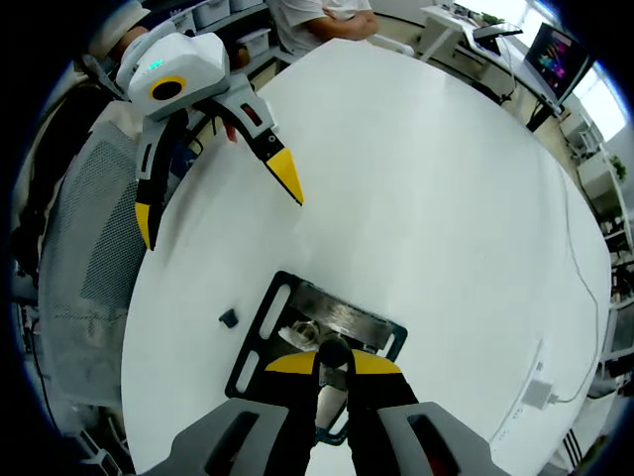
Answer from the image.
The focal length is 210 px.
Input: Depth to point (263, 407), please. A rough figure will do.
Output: 5 centimeters, roughly.
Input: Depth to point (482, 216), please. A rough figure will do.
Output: 21 centimeters, roughly.
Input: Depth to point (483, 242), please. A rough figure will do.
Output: 20 centimeters, roughly.
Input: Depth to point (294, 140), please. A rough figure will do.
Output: 23 centimeters, roughly.
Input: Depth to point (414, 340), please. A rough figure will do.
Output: 18 centimeters, roughly.
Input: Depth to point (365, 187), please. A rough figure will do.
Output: 21 centimeters, roughly.
